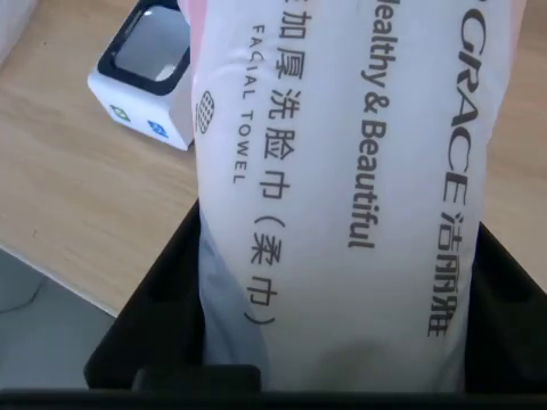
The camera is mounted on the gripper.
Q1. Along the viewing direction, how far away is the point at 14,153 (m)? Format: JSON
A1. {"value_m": 0.376}

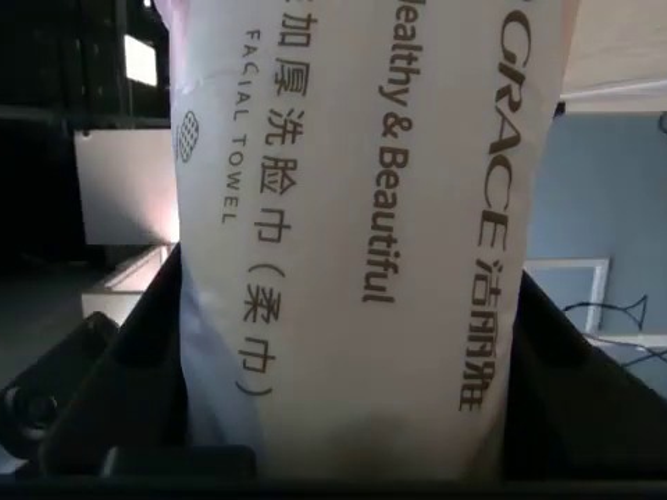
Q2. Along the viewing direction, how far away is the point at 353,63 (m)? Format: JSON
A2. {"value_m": 0.075}

